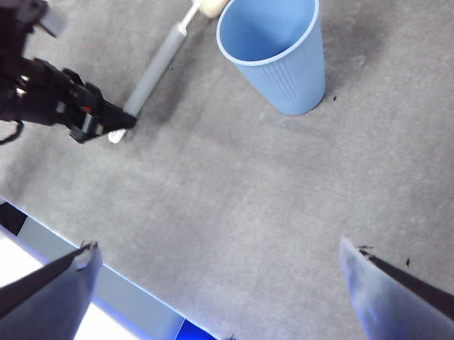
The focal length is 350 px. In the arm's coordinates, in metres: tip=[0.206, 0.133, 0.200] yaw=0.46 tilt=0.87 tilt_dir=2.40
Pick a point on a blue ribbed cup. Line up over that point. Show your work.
Blue ribbed cup: at (270, 38)
Where the gripper would land: (310, 301)
Error right in the image ≈ -0.004 m
Error up in the image ≈ 0.228 m
Image right, in the arm's axes = (cos(yaw), sin(yaw)) = (cos(0.46), sin(0.46)) = (0.896, 0.444)
Image up, in the arm's axes = (-sin(yaw), cos(yaw)) = (-0.444, 0.896)
Move = error right × image right + error up × image up = -0.004 × (0.896, 0.444) + 0.228 × (-0.444, 0.896) = (-0.105, 0.203) m
New position = tip + move = (0.206, 0.133) + (-0.105, 0.203) = (0.101, 0.336) m
Length of the move = √((-0.105)² + 0.203²) = 0.229 m
Lined up before the move (within 0.02 m)? 0.229 ≥ 0.02, so no
